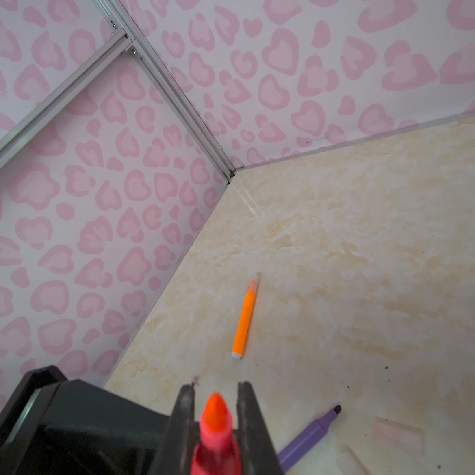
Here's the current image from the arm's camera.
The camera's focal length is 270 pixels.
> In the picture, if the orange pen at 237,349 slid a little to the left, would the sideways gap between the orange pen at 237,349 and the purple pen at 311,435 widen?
yes
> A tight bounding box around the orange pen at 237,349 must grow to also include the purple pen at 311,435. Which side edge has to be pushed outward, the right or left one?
right
